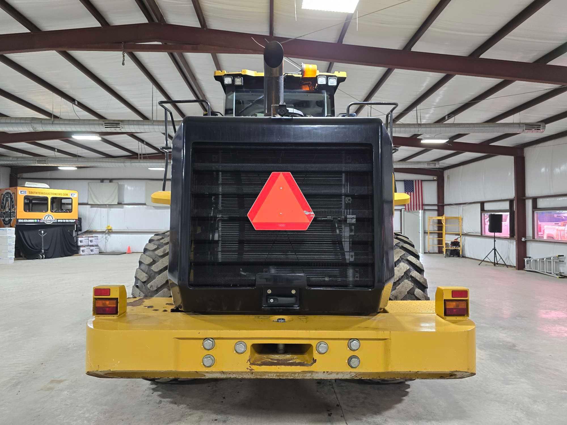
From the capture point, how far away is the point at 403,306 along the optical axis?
2859 mm

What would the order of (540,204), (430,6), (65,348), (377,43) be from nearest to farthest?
(65,348), (430,6), (377,43), (540,204)

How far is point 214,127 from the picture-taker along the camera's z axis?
2486mm

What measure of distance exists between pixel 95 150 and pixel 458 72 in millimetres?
17841

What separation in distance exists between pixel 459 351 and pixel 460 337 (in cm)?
9

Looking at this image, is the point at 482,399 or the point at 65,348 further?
the point at 65,348

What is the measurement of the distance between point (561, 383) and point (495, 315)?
120 inches

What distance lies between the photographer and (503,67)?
24.7ft

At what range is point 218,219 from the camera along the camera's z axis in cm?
253

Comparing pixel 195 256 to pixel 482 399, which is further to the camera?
pixel 482 399

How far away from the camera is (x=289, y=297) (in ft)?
8.28

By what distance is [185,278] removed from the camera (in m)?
2.47

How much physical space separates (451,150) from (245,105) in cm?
1421

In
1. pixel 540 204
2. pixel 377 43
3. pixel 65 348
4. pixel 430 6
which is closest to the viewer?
pixel 65 348

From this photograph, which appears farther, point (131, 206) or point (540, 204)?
point (131, 206)

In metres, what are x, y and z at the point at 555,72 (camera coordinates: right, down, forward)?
(5.70, -2.93, 7.47)

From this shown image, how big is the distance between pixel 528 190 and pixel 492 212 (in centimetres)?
285

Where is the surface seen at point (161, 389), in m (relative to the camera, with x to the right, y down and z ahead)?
(-1.21, 1.75, 3.53)

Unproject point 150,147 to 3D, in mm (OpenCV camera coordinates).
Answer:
(-6568, -3224, 17672)

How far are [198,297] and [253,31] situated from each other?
6677 mm

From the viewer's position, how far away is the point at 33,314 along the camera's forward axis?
6.65m

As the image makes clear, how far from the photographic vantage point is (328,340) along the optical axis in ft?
7.50

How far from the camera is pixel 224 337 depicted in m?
2.28
